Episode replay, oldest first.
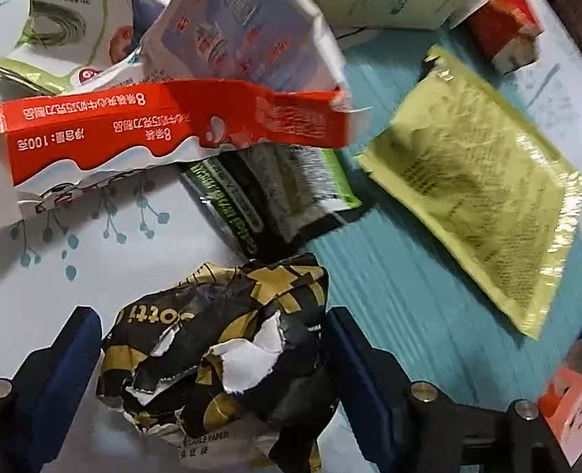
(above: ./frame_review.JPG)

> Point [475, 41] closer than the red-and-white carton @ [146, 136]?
No.
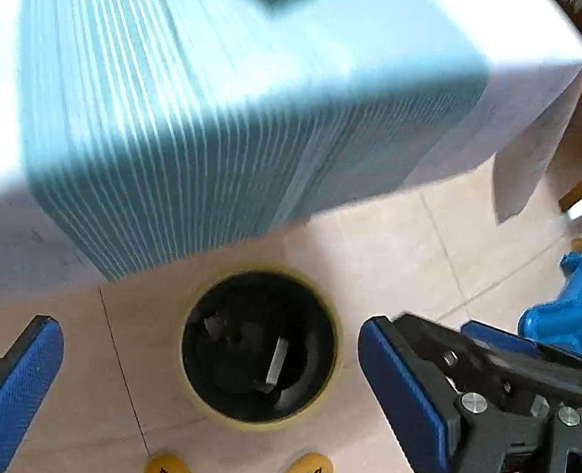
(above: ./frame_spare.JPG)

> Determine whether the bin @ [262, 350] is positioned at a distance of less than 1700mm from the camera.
Yes.
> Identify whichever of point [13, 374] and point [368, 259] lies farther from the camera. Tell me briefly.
Of the pair point [13, 374] and point [368, 259], the one farther out is point [368, 259].
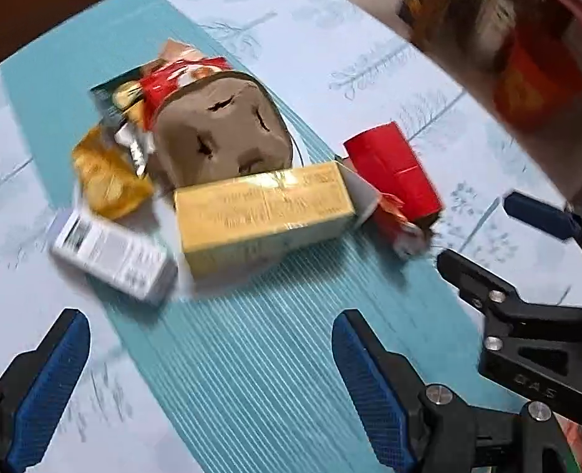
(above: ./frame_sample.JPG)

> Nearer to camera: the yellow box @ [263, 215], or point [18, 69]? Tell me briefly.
Between the yellow box @ [263, 215] and point [18, 69], the lens is nearest to the yellow box @ [263, 215].
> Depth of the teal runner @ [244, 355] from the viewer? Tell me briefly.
The depth of the teal runner @ [244, 355] is 260mm.
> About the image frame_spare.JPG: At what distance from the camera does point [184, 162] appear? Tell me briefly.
Relative to the camera, point [184, 162] sits at a depth of 141mm.
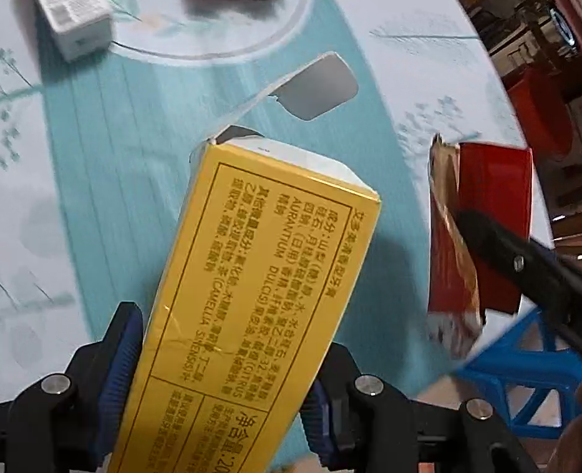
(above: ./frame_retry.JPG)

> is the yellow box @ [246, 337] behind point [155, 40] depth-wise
No.
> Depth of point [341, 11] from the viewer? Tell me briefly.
The camera sees point [341, 11] at a depth of 266mm.
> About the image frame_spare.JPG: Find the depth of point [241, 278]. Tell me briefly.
The distance from the camera to point [241, 278] is 573mm.
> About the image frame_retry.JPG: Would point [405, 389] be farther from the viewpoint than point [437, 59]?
No.
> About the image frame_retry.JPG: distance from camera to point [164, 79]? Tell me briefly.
The camera sees point [164, 79] at a depth of 205mm.
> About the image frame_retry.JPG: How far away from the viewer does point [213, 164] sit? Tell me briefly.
The distance between the lens and point [213, 164] is 78mm.
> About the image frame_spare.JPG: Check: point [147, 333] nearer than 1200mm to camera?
Yes.
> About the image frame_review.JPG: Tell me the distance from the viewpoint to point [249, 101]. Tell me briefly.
The z-distance from the camera to point [249, 101] is 111mm.
